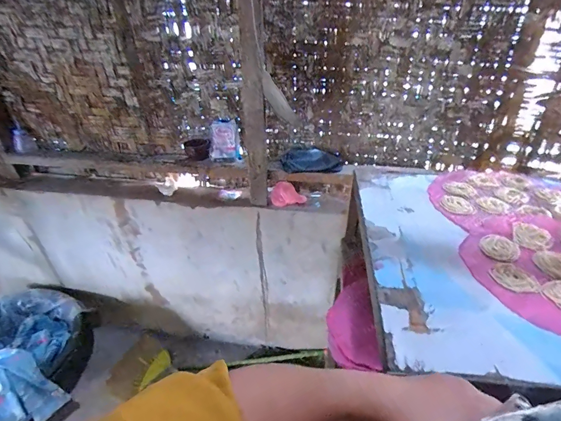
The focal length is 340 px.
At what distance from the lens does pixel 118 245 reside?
1397 millimetres

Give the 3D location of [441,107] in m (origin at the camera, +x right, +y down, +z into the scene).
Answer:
(0.515, -0.327, 1.097)

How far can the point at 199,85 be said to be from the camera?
1.128 m

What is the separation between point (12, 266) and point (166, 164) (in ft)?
2.973

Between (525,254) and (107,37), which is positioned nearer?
(525,254)

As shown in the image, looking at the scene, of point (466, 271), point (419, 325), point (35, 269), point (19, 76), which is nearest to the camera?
point (419, 325)

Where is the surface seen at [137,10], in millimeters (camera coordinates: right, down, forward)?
(-437, -608, 1045)

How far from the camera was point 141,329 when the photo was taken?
5.208 ft

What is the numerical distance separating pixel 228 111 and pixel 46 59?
0.633m

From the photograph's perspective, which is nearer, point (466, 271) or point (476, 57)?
point (466, 271)

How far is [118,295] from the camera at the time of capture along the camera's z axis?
154.5cm

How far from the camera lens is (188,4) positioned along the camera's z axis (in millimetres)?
1026

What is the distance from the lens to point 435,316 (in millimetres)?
532

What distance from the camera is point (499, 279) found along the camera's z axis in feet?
1.961

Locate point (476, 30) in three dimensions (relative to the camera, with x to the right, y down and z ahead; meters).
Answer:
(0.558, -0.512, 0.977)

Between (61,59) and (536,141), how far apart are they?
1.552 meters

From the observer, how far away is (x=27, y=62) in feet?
3.853

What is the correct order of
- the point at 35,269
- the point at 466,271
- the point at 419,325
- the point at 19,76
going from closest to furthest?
1. the point at 419,325
2. the point at 466,271
3. the point at 19,76
4. the point at 35,269

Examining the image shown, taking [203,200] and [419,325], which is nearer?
[419,325]

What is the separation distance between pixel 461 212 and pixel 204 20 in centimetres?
86.3

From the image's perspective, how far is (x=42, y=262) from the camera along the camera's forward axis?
1497 millimetres

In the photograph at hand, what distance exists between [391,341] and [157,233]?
3.522 feet

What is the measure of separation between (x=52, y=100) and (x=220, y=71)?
0.650 metres
